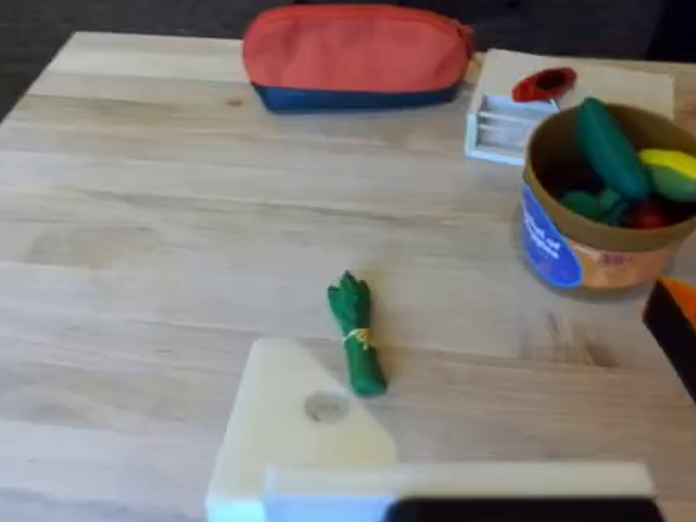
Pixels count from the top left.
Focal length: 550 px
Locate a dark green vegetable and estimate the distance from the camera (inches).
(359, 336), 17 inches
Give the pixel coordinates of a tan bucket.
(607, 203)
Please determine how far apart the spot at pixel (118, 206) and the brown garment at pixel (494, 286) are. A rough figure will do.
not in view
